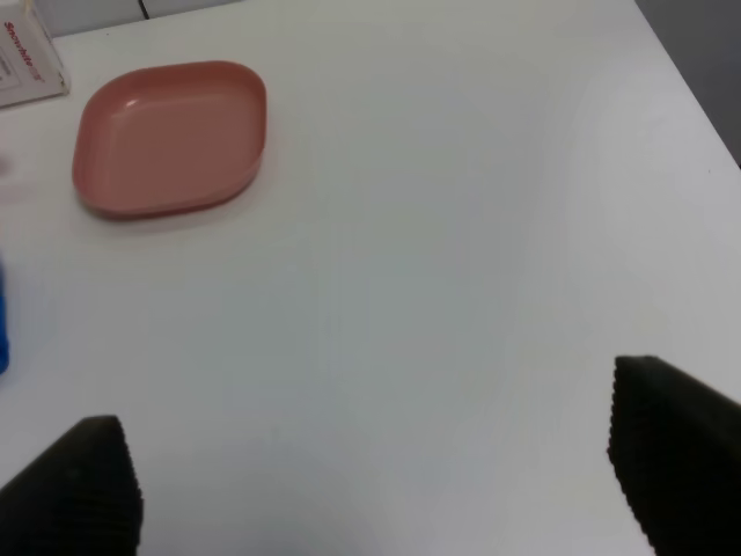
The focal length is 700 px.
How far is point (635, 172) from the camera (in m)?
0.491
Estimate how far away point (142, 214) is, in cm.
47.3
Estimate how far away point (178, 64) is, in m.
0.548
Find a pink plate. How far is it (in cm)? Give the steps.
Location: (171, 138)
Endpoints: (74, 149), (266, 132)
Size in pixels = √((266 - 74)² + (149 - 132)²) = 193 px
Physical size ≈ 13.5 cm
Distance from the camera = focal length · physical size / size in pixels = 700 · 13.5 / 193 = 49.0 cm
